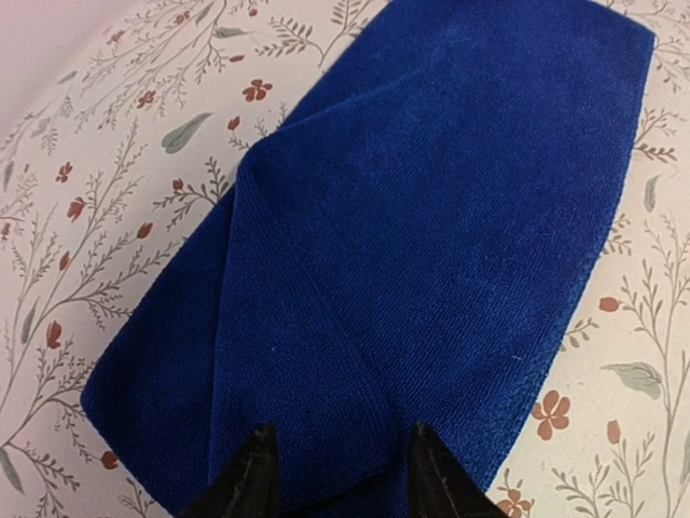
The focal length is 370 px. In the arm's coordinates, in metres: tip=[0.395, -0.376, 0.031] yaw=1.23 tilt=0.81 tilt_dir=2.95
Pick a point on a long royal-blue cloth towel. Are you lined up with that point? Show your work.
Long royal-blue cloth towel: pixel (386, 274)
Going straight down, the gripper lands at: (349, 434)
Offset right in the image ~ 0.012 m
Offset up in the image ~ 0.052 m
Image right, in the arm's axes = (cos(yaw), sin(yaw)) = (cos(1.23), sin(1.23)) = (0.334, 0.942)
Image up, in the arm's axes = (-sin(yaw), cos(yaw)) = (-0.942, 0.334)
Move = offset right * image right + offset up * image up = 0.012 * (0.334, 0.942) + 0.052 * (-0.942, 0.334) = (-0.045, 0.029) m
New position = tip + move = (0.395, -0.376) + (-0.045, 0.029) = (0.350, -0.347) m
Length of the move = sqrt((-0.045)**2 + 0.029**2) = 0.054 m
Lined up (within 0.02 m)? 0.054 >= 0.02, so no
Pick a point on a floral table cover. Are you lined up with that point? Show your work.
Floral table cover: pixel (119, 161)
Going straight down, the gripper lands at: (349, 434)
Offset right in the image ~ -0.135 m
Offset up in the image ~ 0.129 m
Image right, in the arm's axes = (cos(yaw), sin(yaw)) = (cos(1.23), sin(1.23)) = (0.334, 0.942)
Image up, in the arm's axes = (-sin(yaw), cos(yaw)) = (-0.942, 0.334)
Move = offset right * image right + offset up * image up = -0.135 * (0.334, 0.942) + 0.129 * (-0.942, 0.334) = (-0.167, -0.084) m
New position = tip + move = (0.395, -0.376) + (-0.167, -0.084) = (0.228, -0.460) m
Length of the move = sqrt((-0.167)**2 + (-0.084)**2) = 0.187 m
Lined up (within 0.02 m)? 0.187 >= 0.02, so no
